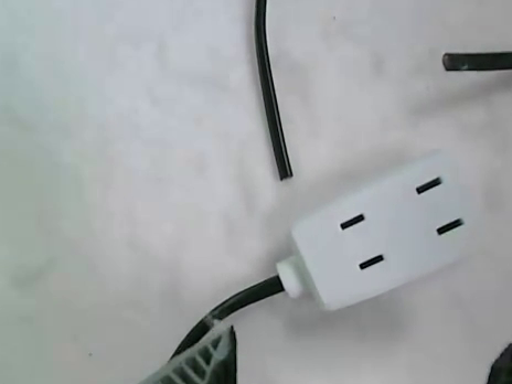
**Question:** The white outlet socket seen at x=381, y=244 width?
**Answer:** 1.1 inches

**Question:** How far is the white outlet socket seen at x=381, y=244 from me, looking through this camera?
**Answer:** 5.1 inches

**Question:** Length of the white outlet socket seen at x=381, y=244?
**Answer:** 2.1 inches

